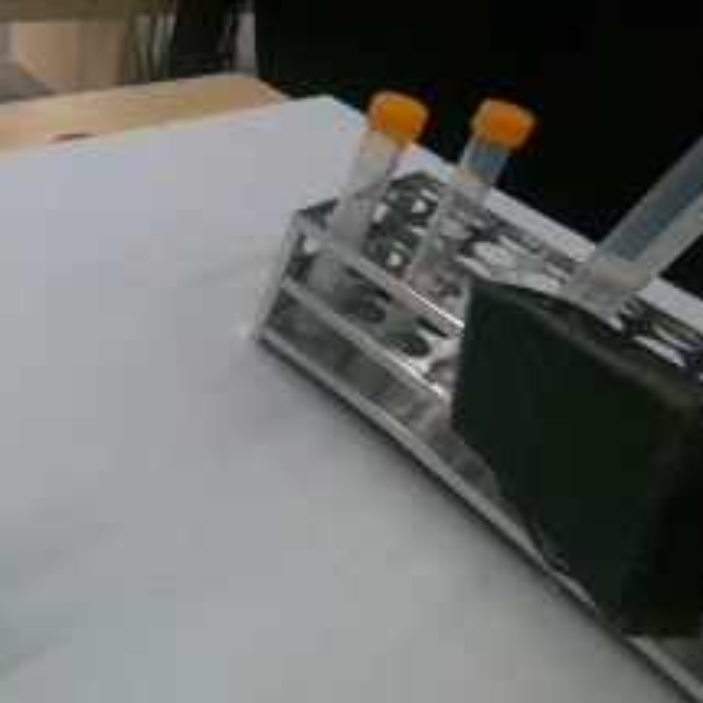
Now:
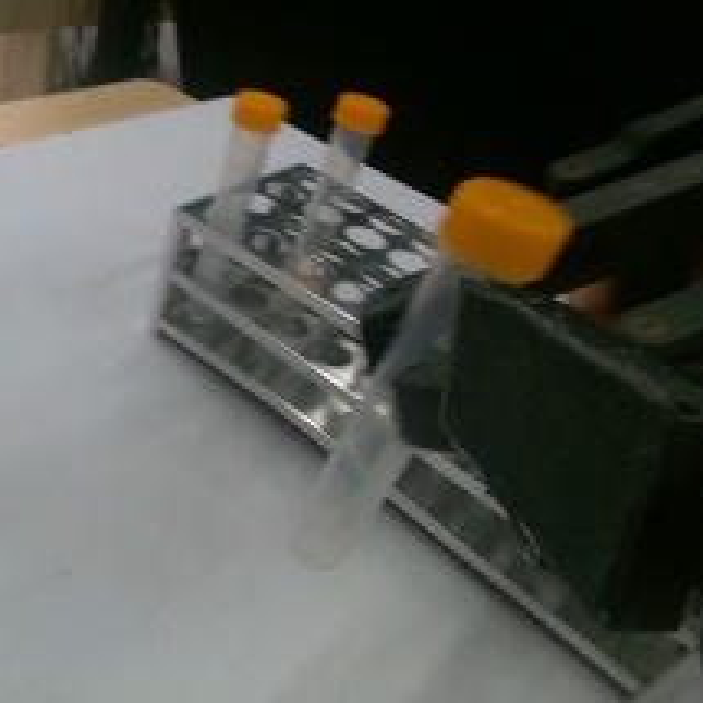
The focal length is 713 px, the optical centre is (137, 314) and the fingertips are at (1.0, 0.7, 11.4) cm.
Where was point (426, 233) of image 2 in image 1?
[561, 256]
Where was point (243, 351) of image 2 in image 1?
[346, 362]
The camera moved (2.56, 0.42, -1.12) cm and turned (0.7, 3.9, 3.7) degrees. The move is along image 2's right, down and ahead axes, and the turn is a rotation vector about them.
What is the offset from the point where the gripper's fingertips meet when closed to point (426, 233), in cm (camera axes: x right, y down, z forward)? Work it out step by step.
Match in image 1: (561, 256)
Lens distortion: small
Corrected for the turn = (561, 256) rotated by (-0.7, -3.9, -3.7) degrees = (493, 242)
Disparity in x = 493 - 426 = 67 px
Pixels from centre = 493 - 137 = 356 px
Depth = (focal length · move right - pixels from centre · move ahead) / disparity = (713 · 2.56 - 356 · (-1.12)) / 67 = (1825.28 - (-398.72)) / 67 = 2224 / 67 = 33.2 cm
Right of the camera = (x - centre x) · depth / focal length = (426 - 137) · 33.2 / 713 = 13.5 cm
Down from the camera = (y - centre y) · depth / focal length = (233 - 314) · 33.2 / 713 = -3.8 cm
Offset = (right, down, depth) - fingertips = (13.5, -3.8, 33.2) - (1.0, 0.7, 11.4) = (12.5, -4.5, 21.8) cm
Would the fingertips close on that exact spot? no
